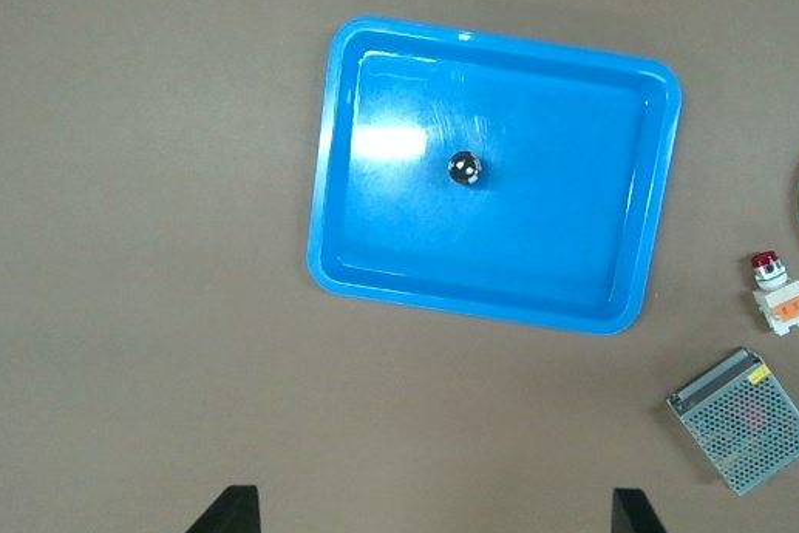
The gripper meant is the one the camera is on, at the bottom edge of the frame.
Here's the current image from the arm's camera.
You point straight at the capacitor at x=465, y=167 after moving 0.3 centimeters right and 14.6 centimeters up.
The fingertips would draw even with the capacitor at x=465, y=167 after a forward move of 40.3 centimeters.
